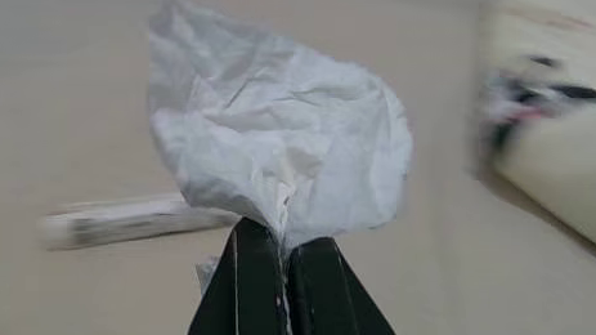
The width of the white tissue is 6.8 cm.
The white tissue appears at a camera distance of 12.6 cm.
